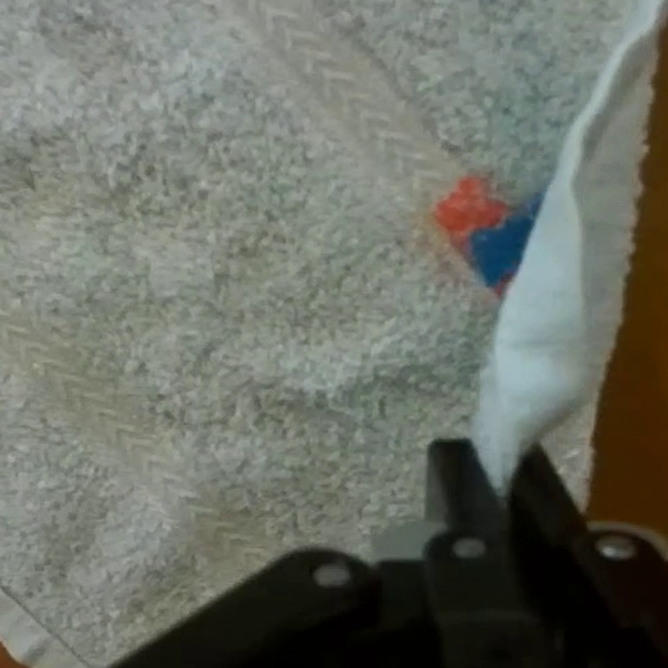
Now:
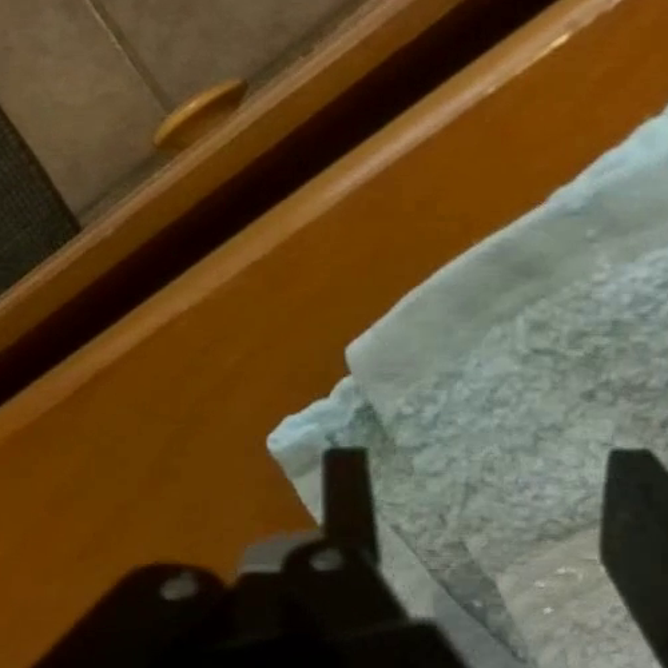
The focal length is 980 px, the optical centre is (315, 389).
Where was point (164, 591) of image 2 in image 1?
on the gripper
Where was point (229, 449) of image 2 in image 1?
out of view
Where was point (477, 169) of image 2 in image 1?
out of view
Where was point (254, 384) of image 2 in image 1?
out of view
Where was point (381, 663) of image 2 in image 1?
on the gripper
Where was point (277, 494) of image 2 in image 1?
out of view
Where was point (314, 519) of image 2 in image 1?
out of view
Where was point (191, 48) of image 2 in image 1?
out of view
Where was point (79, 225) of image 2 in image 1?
out of view
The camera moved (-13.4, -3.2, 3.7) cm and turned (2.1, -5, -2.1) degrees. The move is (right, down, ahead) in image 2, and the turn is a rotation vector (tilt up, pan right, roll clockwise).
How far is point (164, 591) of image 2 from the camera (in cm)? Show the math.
Match in image 1: it moves with the camera, so can't triangulate
Depth by eye ≈ 11.7 cm
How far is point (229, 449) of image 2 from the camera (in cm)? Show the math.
Match in image 1: out of view, so can't triangulate
Depth by eye ≈ 21.7 cm
